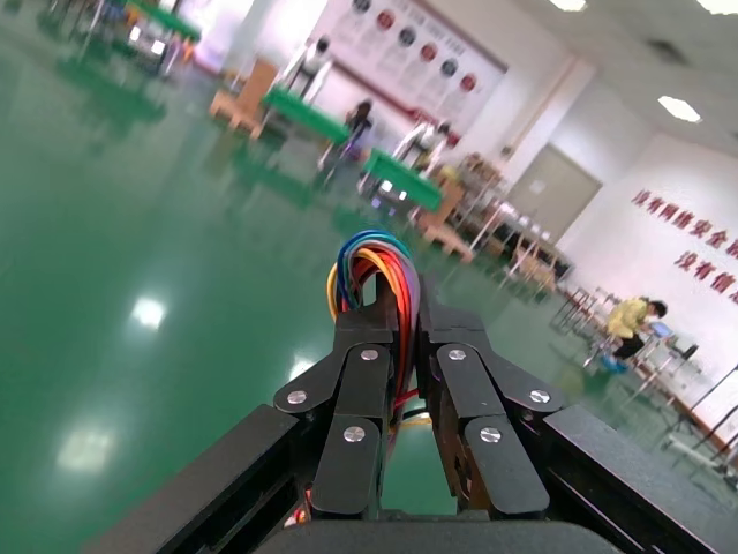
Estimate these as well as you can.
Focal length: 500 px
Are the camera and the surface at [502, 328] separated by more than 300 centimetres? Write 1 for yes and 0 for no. 1
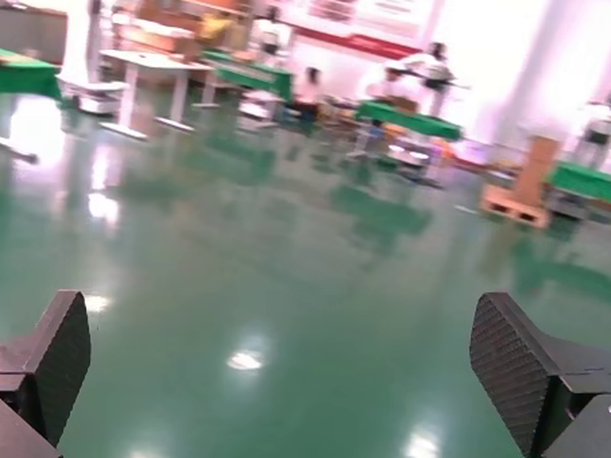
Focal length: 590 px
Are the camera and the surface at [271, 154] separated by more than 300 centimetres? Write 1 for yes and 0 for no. 1
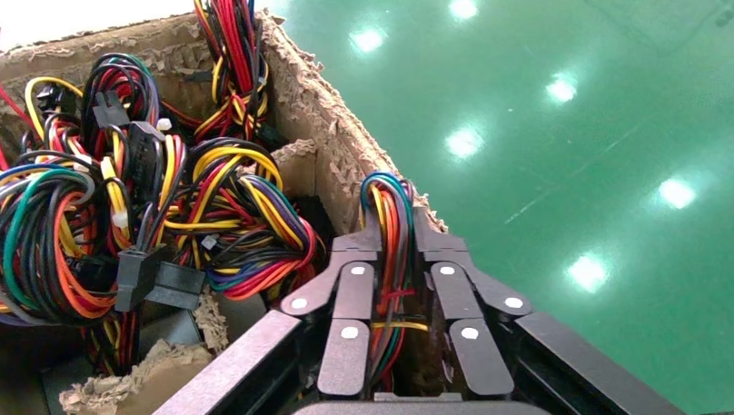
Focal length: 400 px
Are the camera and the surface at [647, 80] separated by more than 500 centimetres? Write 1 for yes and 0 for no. 0
